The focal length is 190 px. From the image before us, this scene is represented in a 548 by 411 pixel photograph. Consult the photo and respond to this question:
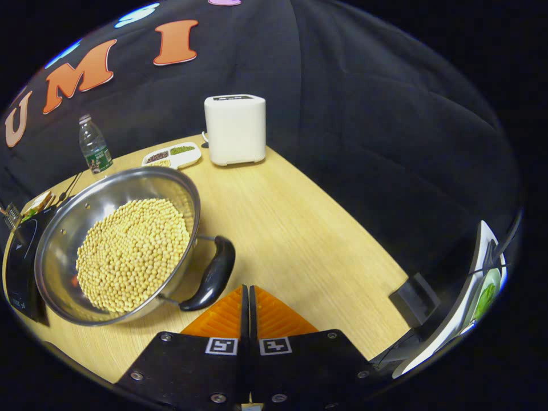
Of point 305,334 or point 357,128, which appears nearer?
point 305,334

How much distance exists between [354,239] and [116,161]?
2.251 ft

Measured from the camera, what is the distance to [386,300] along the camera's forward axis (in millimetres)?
153

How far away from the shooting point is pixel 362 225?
687 millimetres

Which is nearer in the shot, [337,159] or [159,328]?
[159,328]

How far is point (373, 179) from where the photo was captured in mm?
588

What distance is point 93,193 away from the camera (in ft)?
0.639

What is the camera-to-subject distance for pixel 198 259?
189 millimetres

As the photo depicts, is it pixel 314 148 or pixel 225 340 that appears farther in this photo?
pixel 314 148

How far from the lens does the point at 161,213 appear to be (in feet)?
0.746

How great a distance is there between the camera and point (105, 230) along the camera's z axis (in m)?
0.188

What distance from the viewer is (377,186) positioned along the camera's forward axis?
0.584 m

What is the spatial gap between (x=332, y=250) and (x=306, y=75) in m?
0.768

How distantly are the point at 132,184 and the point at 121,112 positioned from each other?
491mm

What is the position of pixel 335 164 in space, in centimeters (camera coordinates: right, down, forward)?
(25.3, -18.6, 69.1)

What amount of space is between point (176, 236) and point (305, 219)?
0.173m

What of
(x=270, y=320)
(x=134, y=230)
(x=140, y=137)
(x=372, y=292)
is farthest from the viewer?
(x=140, y=137)

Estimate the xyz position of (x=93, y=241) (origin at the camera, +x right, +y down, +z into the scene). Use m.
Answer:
(-0.266, 0.060, 0.167)

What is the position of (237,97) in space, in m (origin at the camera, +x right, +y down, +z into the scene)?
(-0.070, -0.274, 0.336)

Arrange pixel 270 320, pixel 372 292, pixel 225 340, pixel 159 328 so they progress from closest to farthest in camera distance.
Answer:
pixel 225 340, pixel 270 320, pixel 159 328, pixel 372 292

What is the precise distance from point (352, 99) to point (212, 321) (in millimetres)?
737

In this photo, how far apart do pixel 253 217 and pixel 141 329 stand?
217 millimetres

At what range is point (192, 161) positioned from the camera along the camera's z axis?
0.364 m
